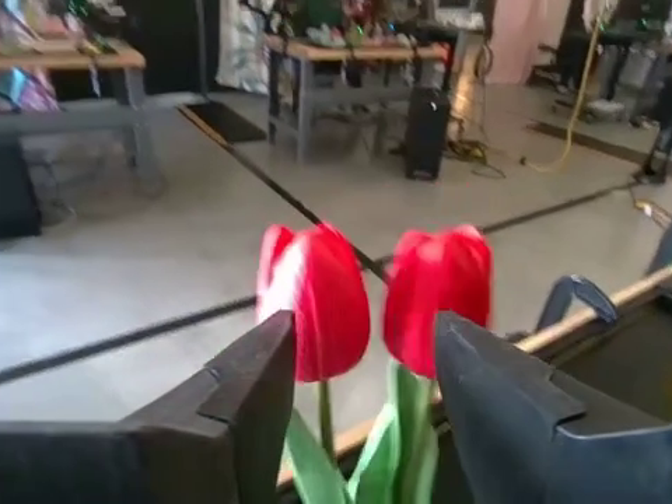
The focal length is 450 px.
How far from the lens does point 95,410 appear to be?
149.8cm

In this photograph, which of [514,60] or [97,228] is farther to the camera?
[514,60]

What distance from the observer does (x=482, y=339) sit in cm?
8.7

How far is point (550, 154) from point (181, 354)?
12.832 ft

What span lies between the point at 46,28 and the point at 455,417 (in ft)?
10.863

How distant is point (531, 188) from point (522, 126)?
1.828m

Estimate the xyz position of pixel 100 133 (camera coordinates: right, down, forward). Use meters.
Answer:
(-1.633, -0.818, 3.100)

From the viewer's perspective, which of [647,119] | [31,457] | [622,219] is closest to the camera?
[31,457]

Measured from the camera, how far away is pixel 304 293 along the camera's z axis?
134 millimetres

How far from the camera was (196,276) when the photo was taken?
2.233 meters

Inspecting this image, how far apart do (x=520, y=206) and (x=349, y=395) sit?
7.300 feet

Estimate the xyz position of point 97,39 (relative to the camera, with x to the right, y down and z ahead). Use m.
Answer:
(-1.425, -1.265, 2.672)

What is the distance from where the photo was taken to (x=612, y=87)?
520.5cm

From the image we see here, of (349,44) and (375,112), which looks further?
(375,112)

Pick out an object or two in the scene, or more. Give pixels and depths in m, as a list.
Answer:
- red tulips (326, 303): 0.135 m

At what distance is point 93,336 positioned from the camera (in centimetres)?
180.9

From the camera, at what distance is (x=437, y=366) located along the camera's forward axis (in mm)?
102

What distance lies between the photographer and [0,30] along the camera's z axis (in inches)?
100.85
